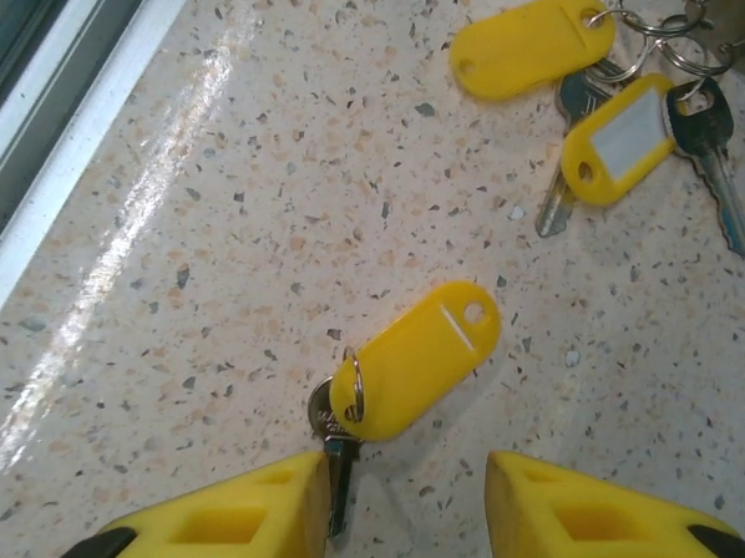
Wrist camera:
The fingertips lie closer to one of the yellow-headed key near (x=621, y=141) and the yellow key near (x=425, y=353): the yellow key.
